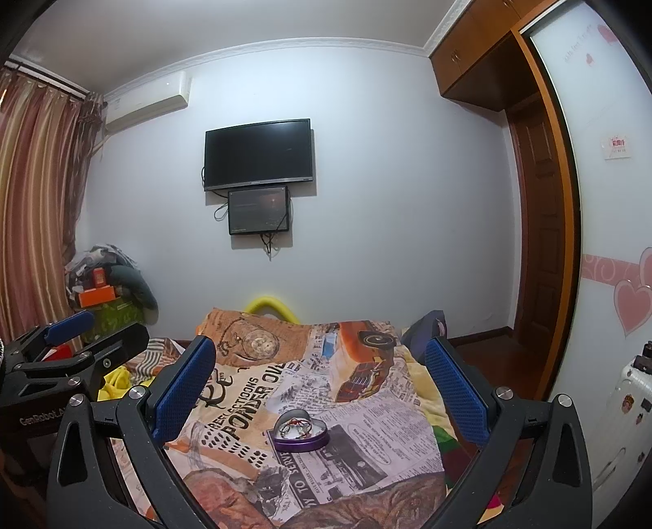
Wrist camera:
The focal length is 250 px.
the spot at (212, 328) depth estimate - 2.8 ft
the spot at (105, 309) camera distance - 3.9 ft
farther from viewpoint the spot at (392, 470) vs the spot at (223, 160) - the spot at (223, 160)
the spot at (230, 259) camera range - 5.3 ft
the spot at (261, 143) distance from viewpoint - 4.8 ft
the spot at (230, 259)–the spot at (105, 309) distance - 3.2 ft
